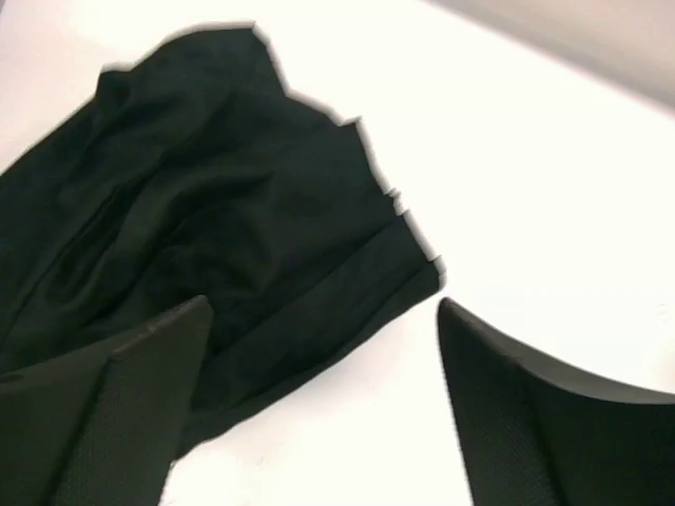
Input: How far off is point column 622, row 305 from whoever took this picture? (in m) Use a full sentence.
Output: Point column 622, row 305 has a depth from the camera of 0.526 metres.
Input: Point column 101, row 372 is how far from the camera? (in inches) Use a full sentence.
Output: Relative to the camera, point column 101, row 372 sits at a depth of 3.3 inches.
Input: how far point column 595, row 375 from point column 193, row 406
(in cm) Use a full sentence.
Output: The direct distance between point column 595, row 375 and point column 193, row 406 works out to 34.5 centimetres.
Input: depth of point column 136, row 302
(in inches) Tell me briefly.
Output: Point column 136, row 302 sits 14.1 inches from the camera.
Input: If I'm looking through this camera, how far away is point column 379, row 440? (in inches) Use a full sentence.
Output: The range from the camera to point column 379, row 440 is 16.4 inches.
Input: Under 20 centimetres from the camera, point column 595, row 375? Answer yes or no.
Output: yes
